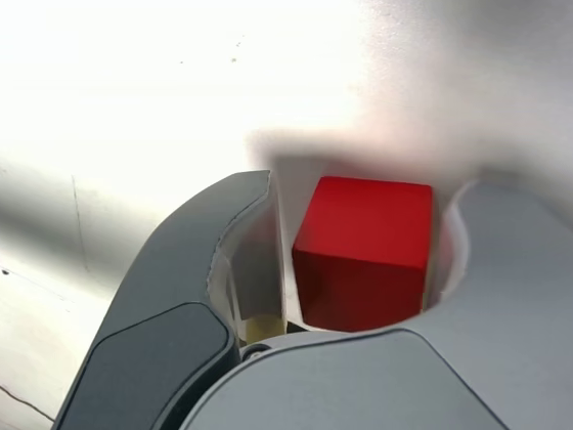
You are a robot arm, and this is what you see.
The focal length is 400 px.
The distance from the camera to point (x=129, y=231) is 0.21 meters.
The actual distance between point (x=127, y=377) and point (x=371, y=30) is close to 0.10 meters.
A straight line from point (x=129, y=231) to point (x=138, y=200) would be 0.03 meters long.
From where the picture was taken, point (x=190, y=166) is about 0.17 meters away.
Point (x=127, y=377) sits 0.06 meters from the camera.
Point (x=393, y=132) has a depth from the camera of 0.13 meters.
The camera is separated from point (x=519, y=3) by 0.10 meters.
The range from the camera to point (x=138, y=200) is 0.19 meters.
